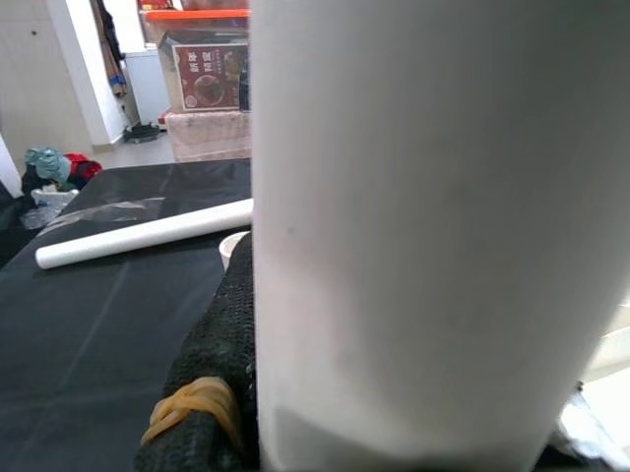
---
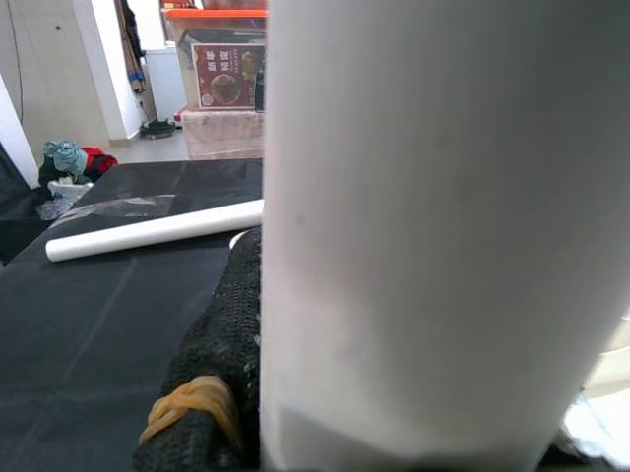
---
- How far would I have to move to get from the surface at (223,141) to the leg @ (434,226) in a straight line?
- My estimate is 129.1 centimeters.
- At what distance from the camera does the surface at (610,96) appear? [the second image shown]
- Close to 4.6 centimeters.
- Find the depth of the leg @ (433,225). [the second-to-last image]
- 5.0 centimeters, roughly.
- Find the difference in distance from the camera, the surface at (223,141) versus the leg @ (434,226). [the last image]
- I'd say 122.1 centimeters.
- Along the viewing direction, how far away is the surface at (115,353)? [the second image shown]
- Approximately 34.4 centimeters.
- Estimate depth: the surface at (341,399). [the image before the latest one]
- Estimated at 6.2 centimeters.
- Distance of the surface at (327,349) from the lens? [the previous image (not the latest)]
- Roughly 6.0 centimeters from the viewpoint.
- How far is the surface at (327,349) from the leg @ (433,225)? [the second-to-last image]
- 2.5 centimeters or so.
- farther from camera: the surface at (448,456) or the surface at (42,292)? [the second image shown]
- It's the surface at (42,292).
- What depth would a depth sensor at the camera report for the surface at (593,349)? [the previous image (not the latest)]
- Looks like 6.5 centimeters.
